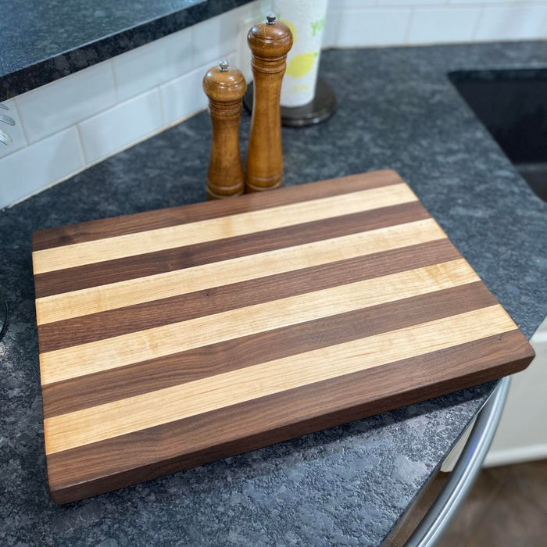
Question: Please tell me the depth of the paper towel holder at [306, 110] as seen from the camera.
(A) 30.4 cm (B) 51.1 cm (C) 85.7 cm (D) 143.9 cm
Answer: D

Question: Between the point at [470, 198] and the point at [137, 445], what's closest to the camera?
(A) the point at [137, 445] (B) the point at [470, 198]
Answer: A

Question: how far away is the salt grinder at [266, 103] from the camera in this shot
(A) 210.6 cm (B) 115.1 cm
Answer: B

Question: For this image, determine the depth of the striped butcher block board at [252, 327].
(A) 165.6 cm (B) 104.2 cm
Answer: B

